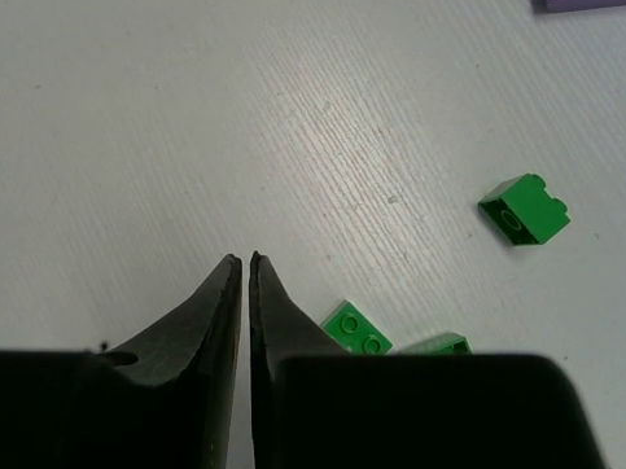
In 'from the camera, the small green lego seen at x=521, y=209 is on the ___ of the small green studded plastic brick seen at x=349, y=327', which option is incorrect, left or right?
Answer: Left
A mislabeled point sits on the small green studded plastic brick seen at x=349, y=327 although it was supposed to mark the small green lego seen at x=521, y=209. Is the mistake an offset to the right or left?
Answer: Left
If the photo were flipped upside down, which of the small green lego seen at x=521, y=209 or the small green studded plastic brick seen at x=349, y=327 would end up nearer the bottom edge?
Answer: The small green lego
Scanning the photo bottom row first and moving up, which gets encountered later, the small green lego seen at x=521, y=209 or the small green studded plastic brick seen at x=349, y=327?
Answer: The small green lego
